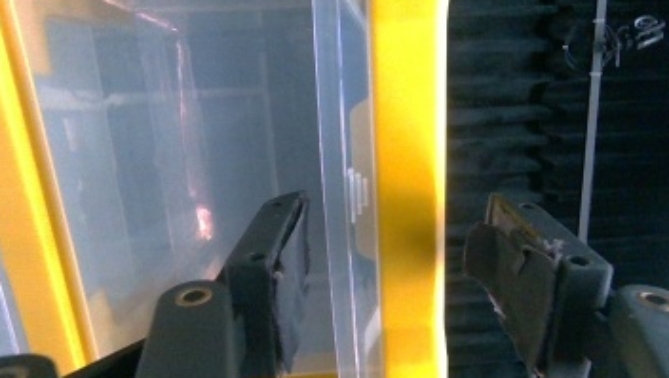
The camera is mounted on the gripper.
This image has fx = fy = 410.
Give me the depth of the yellow frame bar at pixel (409, 166). (Unit: cm) Just the number.
9.9
Tell me the distance from the viewpoint to the point at (438, 147). (Unit: cm) Just the number.
9.9
Which has more distance from the camera: the point at (529, 0) or the point at (398, 236)?
point at (529, 0)
How far off is the point at (0, 82) from whoever took this picture in cm? Just the number.
9.9
Find how much deeper the point at (517, 151) is than the point at (386, 333) in this image. (Unit: cm) Just the number.
195.5
depth of the point at (40, 320)
(Unit: cm) Just the number.
11.2
Estimate the real-world distance between the point at (40, 320) and the point at (529, 0). (Unit: cm) Just the number.
236.7
